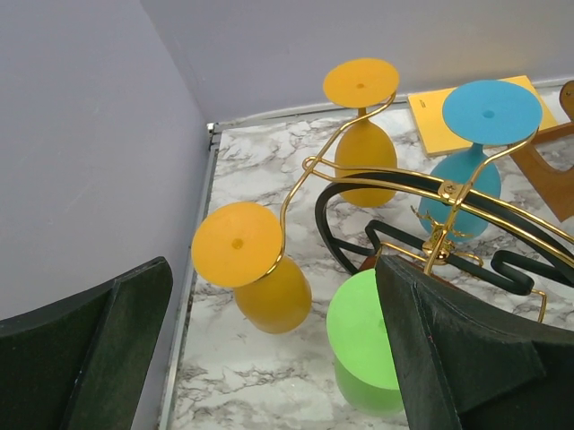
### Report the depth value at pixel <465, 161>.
about 34.3 cm

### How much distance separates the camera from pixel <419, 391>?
about 10.3 cm

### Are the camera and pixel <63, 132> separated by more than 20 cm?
yes

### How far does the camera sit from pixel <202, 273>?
about 27.0 cm

